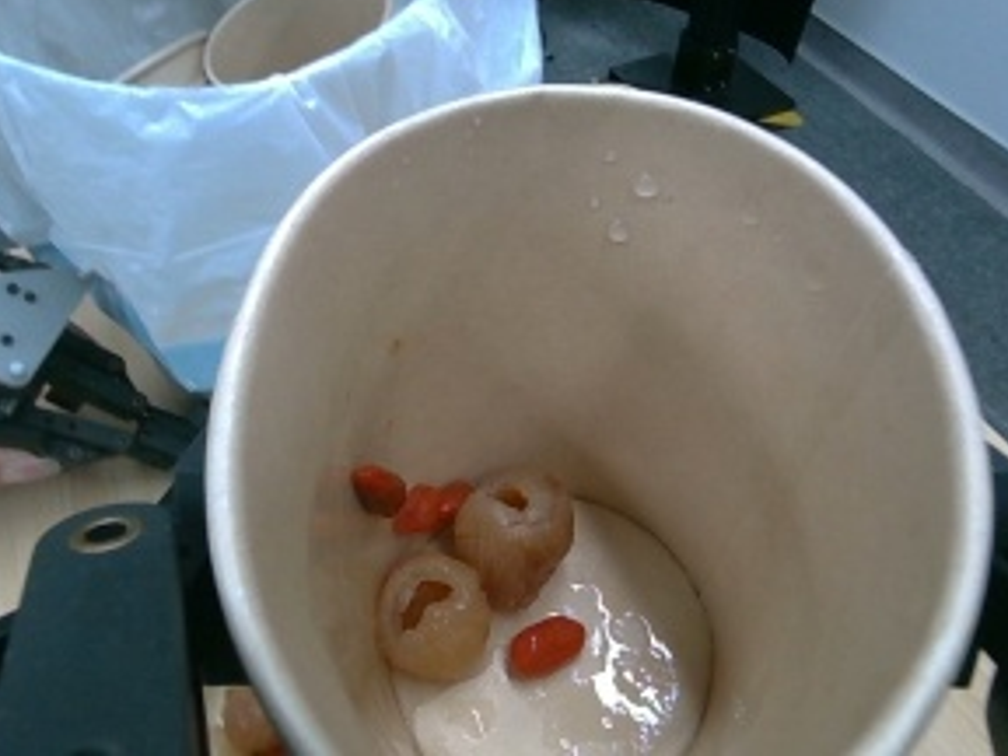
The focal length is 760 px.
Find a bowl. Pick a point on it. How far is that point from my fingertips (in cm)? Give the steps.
Where the fingertips would meet: pixel (555, 380), depth ≈ 11.2 cm
Bowl: pixel (582, 292), depth ≈ 13.4 cm
Forward = object depth − fingertip depth = 13.4 − 11.2 = 2.2 cm
Right of the fingertips ≈ 0.7 cm
Down from the fingertips ≈ -1.4 cm
Distance = √(forward² + right² + down²) = √(2.2² + 0.7² + (-1.4)²) = 2.7 cm
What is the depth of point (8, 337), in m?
0.295
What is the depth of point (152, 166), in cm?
23.4
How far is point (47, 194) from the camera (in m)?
0.257
